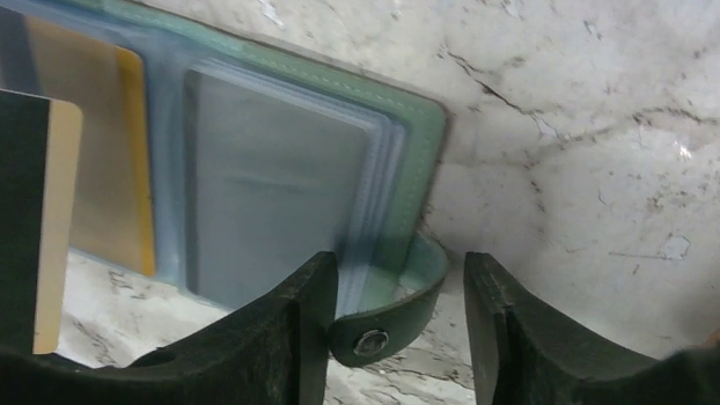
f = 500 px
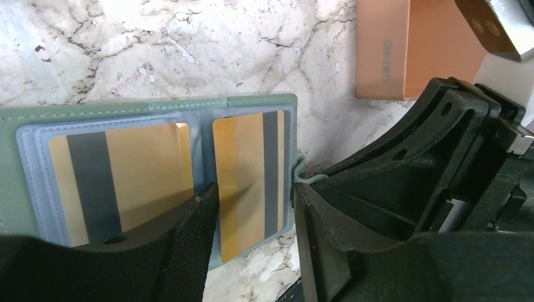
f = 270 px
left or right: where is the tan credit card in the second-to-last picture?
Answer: Left
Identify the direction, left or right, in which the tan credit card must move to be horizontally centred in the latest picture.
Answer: Right
